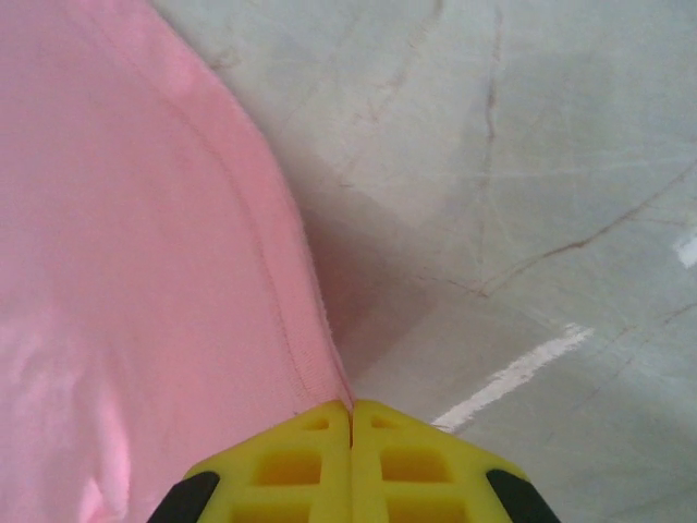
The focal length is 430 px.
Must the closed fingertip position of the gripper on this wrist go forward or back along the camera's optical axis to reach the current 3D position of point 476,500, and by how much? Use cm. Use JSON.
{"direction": "back", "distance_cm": 3.7}

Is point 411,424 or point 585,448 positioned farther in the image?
point 585,448

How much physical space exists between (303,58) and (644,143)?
0.280 ft

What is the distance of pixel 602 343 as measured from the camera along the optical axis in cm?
10.9

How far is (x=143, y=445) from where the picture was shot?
7.66 inches

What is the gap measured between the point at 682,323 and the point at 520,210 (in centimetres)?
4.6

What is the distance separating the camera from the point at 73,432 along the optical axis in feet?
0.685

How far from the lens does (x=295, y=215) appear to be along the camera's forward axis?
13.1 cm

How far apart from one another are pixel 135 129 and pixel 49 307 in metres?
0.103

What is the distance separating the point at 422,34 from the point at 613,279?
0.248ft

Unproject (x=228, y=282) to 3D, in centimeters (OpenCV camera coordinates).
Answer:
(-4.0, 0.7, 15.0)

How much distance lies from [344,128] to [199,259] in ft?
0.236

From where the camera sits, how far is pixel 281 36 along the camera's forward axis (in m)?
0.116

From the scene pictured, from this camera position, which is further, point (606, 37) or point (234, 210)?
point (234, 210)

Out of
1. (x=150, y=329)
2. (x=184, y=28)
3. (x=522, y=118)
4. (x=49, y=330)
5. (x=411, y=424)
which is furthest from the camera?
(x=49, y=330)

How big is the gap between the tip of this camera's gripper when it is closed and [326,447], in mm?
23

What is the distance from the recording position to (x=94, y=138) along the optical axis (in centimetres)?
15.5

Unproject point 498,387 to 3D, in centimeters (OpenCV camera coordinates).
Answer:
(4.5, 3.6, 12.3)

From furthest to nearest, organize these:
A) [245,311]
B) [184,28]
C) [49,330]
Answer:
1. [49,330]
2. [245,311]
3. [184,28]

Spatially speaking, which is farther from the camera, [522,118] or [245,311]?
[245,311]

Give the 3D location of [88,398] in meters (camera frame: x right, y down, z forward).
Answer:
(-0.120, 0.064, 0.200)

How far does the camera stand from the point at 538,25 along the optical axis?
0.093 meters

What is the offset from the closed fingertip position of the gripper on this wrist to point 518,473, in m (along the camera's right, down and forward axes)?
(0.024, -0.004, -0.031)

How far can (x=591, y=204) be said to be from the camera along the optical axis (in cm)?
10.0

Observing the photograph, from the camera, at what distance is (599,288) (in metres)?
0.105

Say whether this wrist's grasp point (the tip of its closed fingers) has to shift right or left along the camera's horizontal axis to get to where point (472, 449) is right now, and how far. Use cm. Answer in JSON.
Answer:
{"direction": "right", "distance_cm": 1.9}
